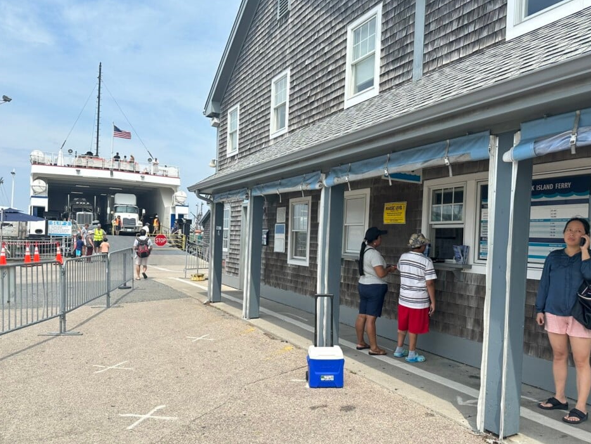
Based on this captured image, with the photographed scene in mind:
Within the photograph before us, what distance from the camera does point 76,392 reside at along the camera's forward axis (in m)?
5.00

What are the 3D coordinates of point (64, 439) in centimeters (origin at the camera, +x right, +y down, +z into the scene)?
(-190, 179, 390)

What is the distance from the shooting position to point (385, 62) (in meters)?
8.13

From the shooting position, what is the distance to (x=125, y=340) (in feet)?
24.2

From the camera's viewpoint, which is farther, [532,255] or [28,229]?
[28,229]

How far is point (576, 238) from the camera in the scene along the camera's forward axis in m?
4.09

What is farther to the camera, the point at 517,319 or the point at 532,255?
the point at 532,255

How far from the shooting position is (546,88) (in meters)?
3.29

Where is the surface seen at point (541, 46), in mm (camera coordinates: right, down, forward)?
(2394, -1706, 4534)

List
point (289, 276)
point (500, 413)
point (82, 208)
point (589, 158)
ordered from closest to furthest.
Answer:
1. point (500, 413)
2. point (589, 158)
3. point (289, 276)
4. point (82, 208)

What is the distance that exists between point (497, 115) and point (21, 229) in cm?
3100

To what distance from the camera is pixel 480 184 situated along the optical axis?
5.99 metres

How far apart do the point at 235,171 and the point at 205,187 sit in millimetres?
1904

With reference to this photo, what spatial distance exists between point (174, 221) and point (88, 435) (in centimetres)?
3562

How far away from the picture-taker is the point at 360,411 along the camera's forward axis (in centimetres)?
447

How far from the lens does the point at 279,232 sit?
11.3 m

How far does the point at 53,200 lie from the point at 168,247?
2137 centimetres

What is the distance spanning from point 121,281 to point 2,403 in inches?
318

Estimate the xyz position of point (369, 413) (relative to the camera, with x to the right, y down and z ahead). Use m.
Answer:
(0.70, 1.80, 4.42)

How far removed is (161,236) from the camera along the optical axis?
66.5ft

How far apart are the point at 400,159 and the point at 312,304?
206 inches

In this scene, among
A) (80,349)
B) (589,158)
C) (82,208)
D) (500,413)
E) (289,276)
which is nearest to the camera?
(500,413)

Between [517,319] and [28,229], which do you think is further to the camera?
[28,229]
